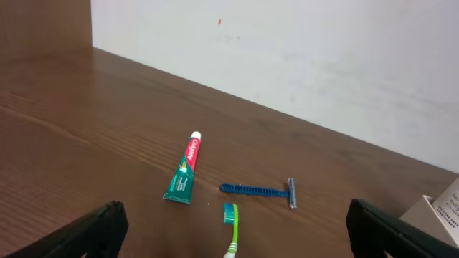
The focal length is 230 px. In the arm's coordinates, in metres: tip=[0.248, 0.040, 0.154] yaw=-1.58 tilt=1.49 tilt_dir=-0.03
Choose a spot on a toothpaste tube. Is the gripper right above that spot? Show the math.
Toothpaste tube: at (177, 193)
Going straight down, the gripper lands: below the picture
Gap right in the picture ≈ -0.025 m
Gap up in the picture ≈ 0.147 m
Picture right, in the arm's axes = (cos(yaw), sin(yaw)) = (cos(-1.58), sin(-1.58)) = (-0.009, -1.000)
Picture up, in the arm's axes = (-sin(yaw), cos(yaw)) = (1.000, -0.009)
Move = gap right · picture right + gap up · picture up = -0.025 · (-0.009, -1.000) + 0.147 · (1.000, -0.009) = (0.147, 0.024) m
Target = tip + move = (0.248, 0.040) + (0.147, 0.024) = (0.395, 0.064) m
Length of the move = √(0.147² + 0.024²) = 0.149 m
Lined up (within 0.02 m)? 0.149 ≥ 0.02, so no
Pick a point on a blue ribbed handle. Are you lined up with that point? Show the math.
Blue ribbed handle: at (239, 189)
Going straight down, the gripper lands: below the picture
Gap right in the picture ≈ 0.059 m
Gap up in the picture ≈ 0.179 m
Picture right, in the arm's axes = (cos(yaw), sin(yaw)) = (cos(-1.58), sin(-1.58)) = (-0.009, -1.000)
Picture up, in the arm's axes = (-sin(yaw), cos(yaw)) = (1.000, -0.009)
Move = gap right · picture right + gap up · picture up = 0.059 · (-0.009, -1.000) + 0.179 · (1.000, -0.009) = (0.178, -0.061) m
Target = tip + move = (0.248, 0.040) + (0.178, -0.061) = (0.426, -0.021) m
Length of the move = √(0.178² + (-0.061)²) = 0.188 m
Lined up (within 0.02 m)? 0.188 ≥ 0.02, so no
